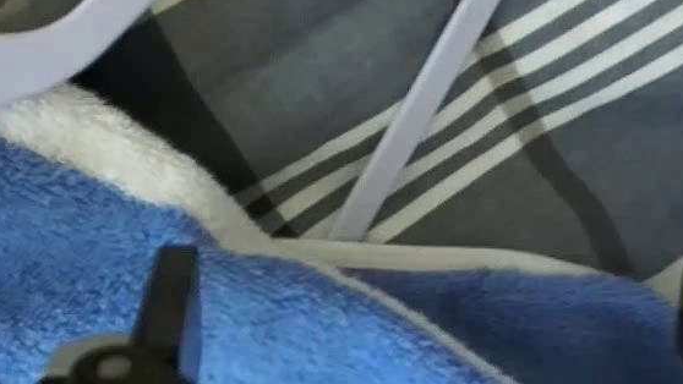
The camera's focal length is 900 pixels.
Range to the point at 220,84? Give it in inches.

Depth: 9.5 inches.

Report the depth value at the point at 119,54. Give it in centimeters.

The point at 119,54 sits about 23.5 centimeters away.

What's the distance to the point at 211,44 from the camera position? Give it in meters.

0.241 meters, roughly.

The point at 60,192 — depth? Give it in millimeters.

The depth is 196 millimeters.

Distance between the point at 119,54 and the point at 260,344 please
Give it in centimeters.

~9.3 centimeters

